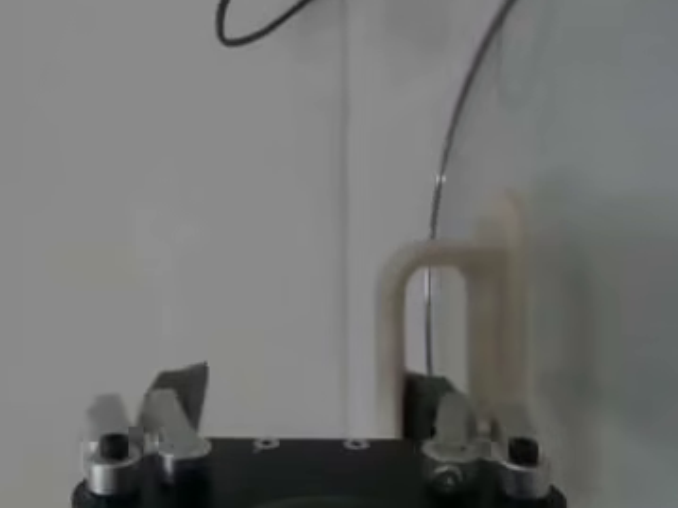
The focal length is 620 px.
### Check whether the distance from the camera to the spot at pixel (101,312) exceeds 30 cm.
yes

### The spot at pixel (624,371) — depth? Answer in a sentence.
Relative to the camera, the spot at pixel (624,371) sits at a depth of 19.1 cm.

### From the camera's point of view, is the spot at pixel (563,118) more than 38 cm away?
no

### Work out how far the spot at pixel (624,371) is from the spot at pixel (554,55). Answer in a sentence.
The estimated distance from the spot at pixel (554,55) to the spot at pixel (624,371) is 10.8 cm.

